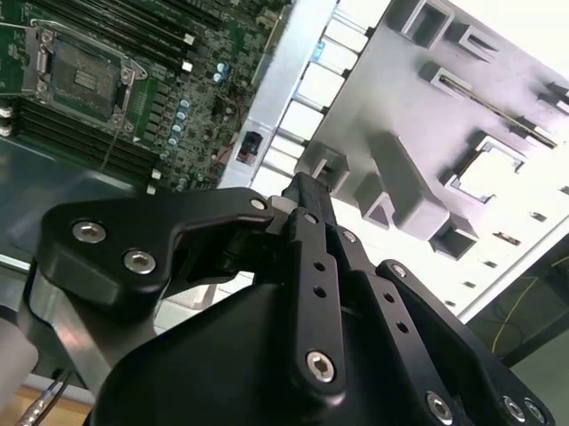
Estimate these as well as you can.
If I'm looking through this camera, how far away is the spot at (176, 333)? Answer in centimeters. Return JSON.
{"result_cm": 6.6}
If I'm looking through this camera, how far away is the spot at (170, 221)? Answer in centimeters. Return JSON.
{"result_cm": 8.6}
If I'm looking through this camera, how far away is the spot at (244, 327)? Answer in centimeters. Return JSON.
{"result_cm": 7.3}
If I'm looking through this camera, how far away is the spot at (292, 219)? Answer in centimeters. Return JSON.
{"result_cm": 11.7}
